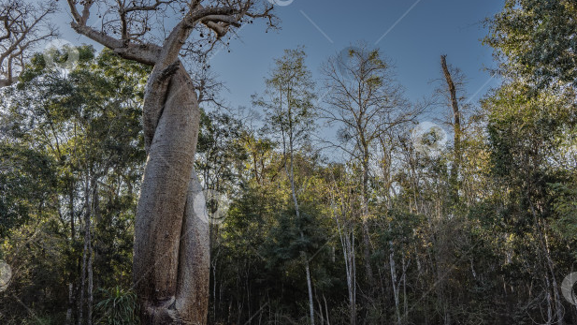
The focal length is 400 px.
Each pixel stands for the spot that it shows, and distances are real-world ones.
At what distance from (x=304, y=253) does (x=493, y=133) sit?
4946 millimetres

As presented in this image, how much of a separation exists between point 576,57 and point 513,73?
2218 mm

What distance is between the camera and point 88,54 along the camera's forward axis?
11564 millimetres

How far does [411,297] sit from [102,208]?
811 cm

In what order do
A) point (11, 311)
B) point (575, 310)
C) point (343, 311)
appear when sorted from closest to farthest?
point (575, 310) < point (11, 311) < point (343, 311)

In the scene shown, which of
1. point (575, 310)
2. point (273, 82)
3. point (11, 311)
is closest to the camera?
point (575, 310)

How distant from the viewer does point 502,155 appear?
7052mm

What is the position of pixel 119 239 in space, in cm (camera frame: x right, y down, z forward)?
(-458, 207, 1069)

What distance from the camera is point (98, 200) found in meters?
11.0

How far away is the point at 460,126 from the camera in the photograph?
1174 cm

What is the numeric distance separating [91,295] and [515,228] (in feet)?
29.4

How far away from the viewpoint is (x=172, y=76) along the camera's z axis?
8095 millimetres

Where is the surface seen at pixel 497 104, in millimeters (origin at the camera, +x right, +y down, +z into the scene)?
(4300, -1210, 8592)

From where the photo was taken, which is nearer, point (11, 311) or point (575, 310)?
point (575, 310)

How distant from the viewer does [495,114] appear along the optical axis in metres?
7.75

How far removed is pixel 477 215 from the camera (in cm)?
722

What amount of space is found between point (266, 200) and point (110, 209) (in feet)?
14.5

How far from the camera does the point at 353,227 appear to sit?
9531 millimetres

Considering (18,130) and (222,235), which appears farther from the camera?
(222,235)

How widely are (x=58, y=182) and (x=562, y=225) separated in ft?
35.1

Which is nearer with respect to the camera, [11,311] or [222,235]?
[11,311]

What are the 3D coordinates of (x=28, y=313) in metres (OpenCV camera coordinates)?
(-5.68, 3.28, 8.59)

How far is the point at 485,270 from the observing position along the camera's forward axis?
7247 mm
